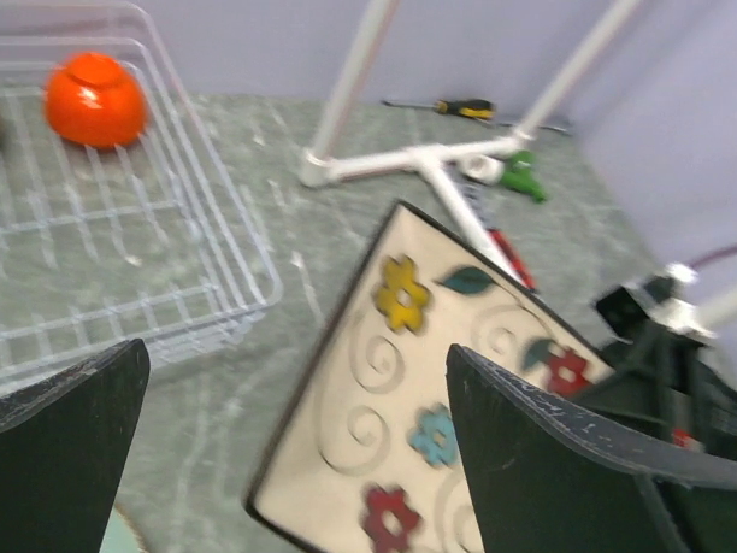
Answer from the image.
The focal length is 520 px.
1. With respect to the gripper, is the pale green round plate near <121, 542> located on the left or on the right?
Left.
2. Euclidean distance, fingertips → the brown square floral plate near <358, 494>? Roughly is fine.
15 centimeters.
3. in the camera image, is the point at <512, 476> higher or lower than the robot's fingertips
Lower.
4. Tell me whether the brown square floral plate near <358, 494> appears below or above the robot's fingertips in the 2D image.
Below.
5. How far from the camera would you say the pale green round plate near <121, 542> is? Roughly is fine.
37 centimeters.
